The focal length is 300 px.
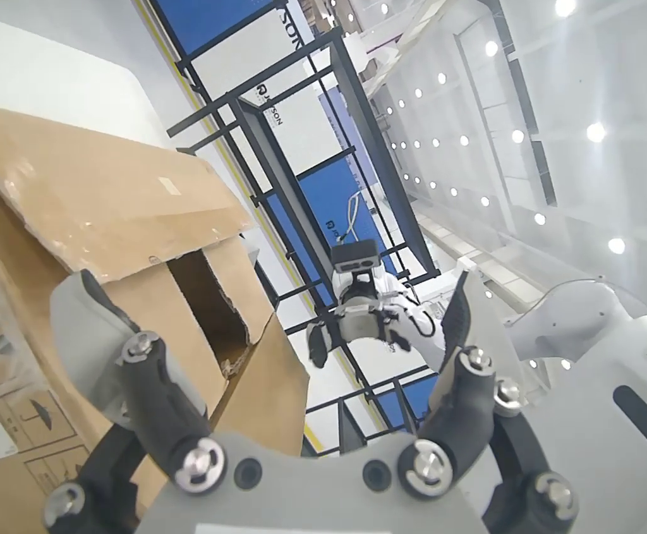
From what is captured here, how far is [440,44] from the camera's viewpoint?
197.59 inches

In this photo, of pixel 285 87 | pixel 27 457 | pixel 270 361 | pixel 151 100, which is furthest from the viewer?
pixel 285 87

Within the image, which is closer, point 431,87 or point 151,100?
point 151,100

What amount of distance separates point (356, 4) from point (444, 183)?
392.1 cm

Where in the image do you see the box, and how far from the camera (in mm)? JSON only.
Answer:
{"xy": [86, 186], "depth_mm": 176}

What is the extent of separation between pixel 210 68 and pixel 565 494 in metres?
3.359

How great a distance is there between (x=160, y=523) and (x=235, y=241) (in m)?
0.354

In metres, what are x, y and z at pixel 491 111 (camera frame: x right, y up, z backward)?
(2.766, 2.557, -4.880)

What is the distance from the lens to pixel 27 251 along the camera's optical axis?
142mm

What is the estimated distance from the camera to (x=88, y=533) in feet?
0.196

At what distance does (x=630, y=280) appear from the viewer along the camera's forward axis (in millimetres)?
4217

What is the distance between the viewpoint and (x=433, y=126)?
610.5 cm

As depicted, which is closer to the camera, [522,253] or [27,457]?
[27,457]

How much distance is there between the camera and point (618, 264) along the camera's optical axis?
4.274m

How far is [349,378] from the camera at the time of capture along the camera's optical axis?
341.0 cm

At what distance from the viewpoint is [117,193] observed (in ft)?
0.656

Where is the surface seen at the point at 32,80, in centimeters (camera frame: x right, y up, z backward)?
(-39.1, 25.1, -36.0)

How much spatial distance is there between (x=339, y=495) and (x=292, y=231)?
315.4 centimetres
